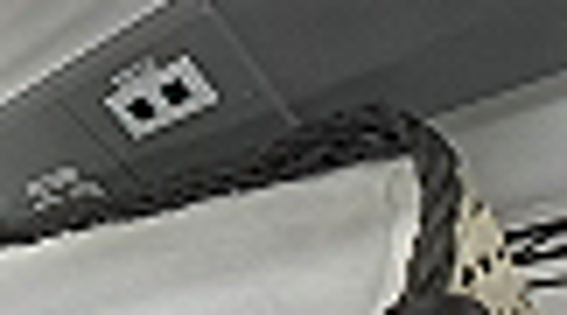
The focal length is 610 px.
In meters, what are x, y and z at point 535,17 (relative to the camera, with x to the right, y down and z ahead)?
(0.110, -0.062, 0.291)

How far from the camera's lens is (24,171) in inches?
16.95

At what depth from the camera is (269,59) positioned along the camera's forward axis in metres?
0.328

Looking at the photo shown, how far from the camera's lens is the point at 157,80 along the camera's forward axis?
13.67 inches

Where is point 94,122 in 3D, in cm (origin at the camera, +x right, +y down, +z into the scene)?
(-12.2, -2.3, 38.2)

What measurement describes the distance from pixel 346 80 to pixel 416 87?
3.5 centimetres

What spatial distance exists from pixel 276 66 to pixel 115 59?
94mm

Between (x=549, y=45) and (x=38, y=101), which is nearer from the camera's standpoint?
(x=549, y=45)

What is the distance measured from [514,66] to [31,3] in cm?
29.0

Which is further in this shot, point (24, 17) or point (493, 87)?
point (24, 17)

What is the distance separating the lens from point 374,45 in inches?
12.31

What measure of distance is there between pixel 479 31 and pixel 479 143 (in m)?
0.114

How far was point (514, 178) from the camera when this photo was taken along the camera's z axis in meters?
0.410

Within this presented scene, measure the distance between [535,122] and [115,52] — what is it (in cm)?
24.9

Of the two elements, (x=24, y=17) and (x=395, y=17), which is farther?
(x=24, y=17)

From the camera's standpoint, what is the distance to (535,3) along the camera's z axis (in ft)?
0.939

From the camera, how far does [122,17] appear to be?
0.379 m

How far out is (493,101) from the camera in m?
0.379

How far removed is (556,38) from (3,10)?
32.8 cm

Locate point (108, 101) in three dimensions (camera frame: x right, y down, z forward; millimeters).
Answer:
(-108, -35, 366)

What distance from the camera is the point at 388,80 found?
1.065 feet
